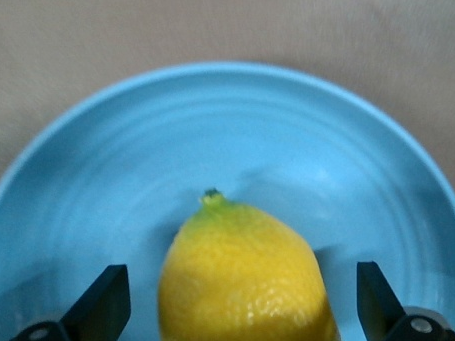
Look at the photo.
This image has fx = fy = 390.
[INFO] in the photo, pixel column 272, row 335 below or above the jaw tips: below
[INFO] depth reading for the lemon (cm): 12.2
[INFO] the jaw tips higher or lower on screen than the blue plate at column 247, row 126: lower
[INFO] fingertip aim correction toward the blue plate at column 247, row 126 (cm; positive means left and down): (-0.2, -6.0)
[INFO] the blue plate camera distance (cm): 16.1
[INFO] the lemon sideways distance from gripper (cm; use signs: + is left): -0.3
